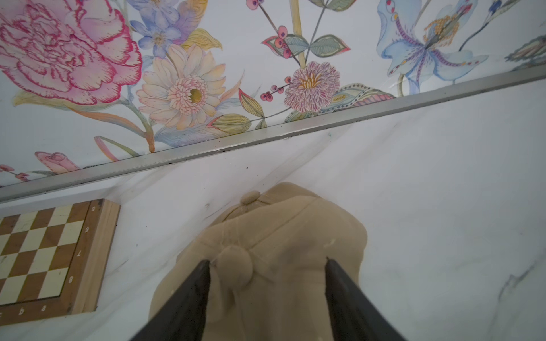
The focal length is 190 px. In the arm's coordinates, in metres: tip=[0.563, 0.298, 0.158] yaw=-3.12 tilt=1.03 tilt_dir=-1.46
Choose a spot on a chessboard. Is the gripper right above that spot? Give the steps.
Chessboard: pixel (55, 242)
Spot straight below the gripper: (284, 283)
Offset right in the picture ≈ -0.268 m
Offset up in the picture ≈ 0.036 m
Picture right, in the arm's axes = (cos(yaw), sin(yaw)) = (cos(-3.12), sin(-3.12)) = (-1.000, -0.022)
Picture up, in the arm's axes = (-sin(yaw), cos(yaw)) = (0.022, -1.000)
Move = offset right * picture right + offset up * picture up = -0.268 * (-1.000, -0.022) + 0.036 * (0.022, -1.000) = (0.269, -0.030) m
New position = tip + move = (0.563, 0.298) + (0.269, -0.030) = (0.832, 0.268) m
Distance to move = sqrt(0.269^2 + (-0.030)^2) = 0.271 m
Lined up (within 0.02 m)? 0.271 >= 0.02, so no
